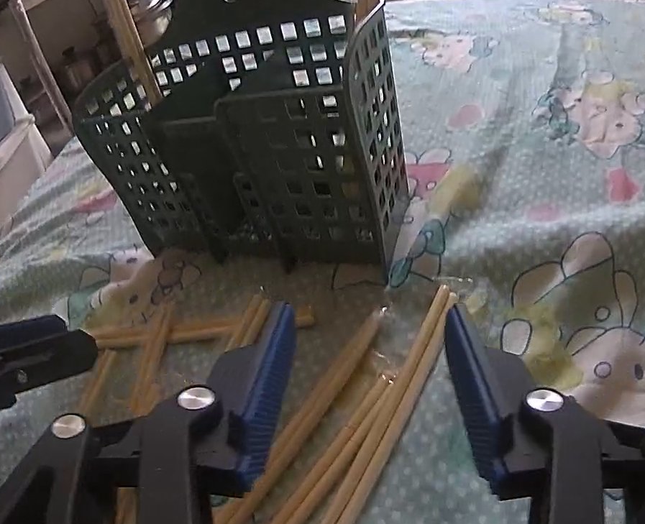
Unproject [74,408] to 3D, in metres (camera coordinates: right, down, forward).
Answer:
(-0.146, 0.089, 0.219)

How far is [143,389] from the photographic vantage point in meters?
0.22

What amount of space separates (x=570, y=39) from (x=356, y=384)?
0.40 meters

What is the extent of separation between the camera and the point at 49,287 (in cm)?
29.9

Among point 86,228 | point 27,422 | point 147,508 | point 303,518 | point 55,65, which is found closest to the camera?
point 147,508

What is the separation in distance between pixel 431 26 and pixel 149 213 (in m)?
0.38

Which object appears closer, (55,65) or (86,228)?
(86,228)

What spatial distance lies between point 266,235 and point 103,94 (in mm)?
137

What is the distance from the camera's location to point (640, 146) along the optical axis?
0.23m

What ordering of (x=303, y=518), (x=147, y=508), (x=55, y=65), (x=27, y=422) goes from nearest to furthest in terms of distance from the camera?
1. (x=147, y=508)
2. (x=303, y=518)
3. (x=27, y=422)
4. (x=55, y=65)

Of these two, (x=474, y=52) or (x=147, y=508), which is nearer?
(x=147, y=508)

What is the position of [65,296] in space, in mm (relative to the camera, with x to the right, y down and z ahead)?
(-191, 31, 288)

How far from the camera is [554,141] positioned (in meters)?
0.26

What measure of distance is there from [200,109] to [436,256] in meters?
0.15

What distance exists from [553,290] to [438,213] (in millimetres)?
77

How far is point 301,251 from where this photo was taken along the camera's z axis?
24.6cm

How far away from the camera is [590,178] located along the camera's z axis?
0.23m

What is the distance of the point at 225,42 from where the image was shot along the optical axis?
9.25 inches

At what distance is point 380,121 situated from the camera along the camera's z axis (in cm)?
19.7

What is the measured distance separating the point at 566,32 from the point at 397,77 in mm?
204

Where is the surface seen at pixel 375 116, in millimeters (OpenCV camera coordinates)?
(23, -65, 189)

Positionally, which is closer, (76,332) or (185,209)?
(76,332)

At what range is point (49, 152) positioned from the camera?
0.91 meters
